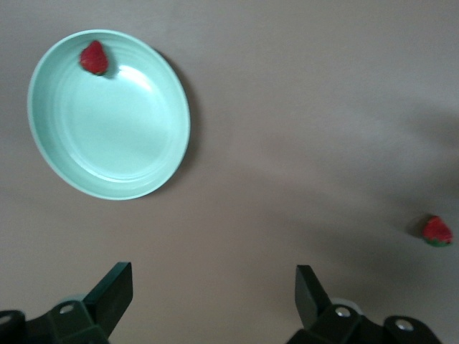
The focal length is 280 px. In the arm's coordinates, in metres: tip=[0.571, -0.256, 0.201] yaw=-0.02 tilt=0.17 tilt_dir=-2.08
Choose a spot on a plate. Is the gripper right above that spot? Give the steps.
Plate: at (107, 125)
Going straight down, the gripper lands at: (236, 185)
Error right in the image ≈ -0.163 m
Error up in the image ≈ 0.080 m
Image right, in the arm's axes = (cos(yaw), sin(yaw)) = (cos(-0.02), sin(-0.02)) = (1.000, -0.020)
Image up, in the arm's axes = (-sin(yaw), cos(yaw)) = (0.020, 1.000)
Move = error right × image right + error up × image up = -0.163 × (1.000, -0.020) + 0.080 × (0.020, 1.000) = (-0.161, 0.083) m
Goal = tip + move = (0.571, -0.256) + (-0.161, 0.083) = (0.410, -0.173) m
Distance to move = √((-0.161)² + 0.083²) = 0.181 m
Lined up (within 0.02 m)? 0.181 ≥ 0.02, so no
